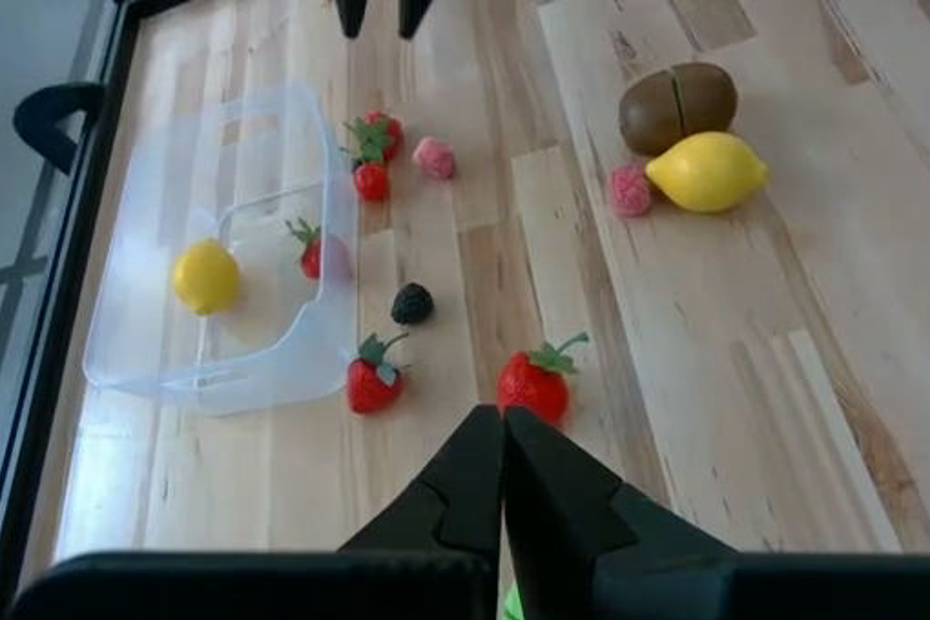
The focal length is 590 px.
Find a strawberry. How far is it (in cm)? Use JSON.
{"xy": [372, 376], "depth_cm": 33.5}
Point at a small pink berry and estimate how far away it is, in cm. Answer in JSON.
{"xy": [628, 179], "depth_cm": 34.1}
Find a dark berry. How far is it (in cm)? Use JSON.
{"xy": [413, 307], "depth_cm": 35.0}
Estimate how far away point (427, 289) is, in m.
0.369
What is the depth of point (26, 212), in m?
2.040
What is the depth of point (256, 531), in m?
0.334
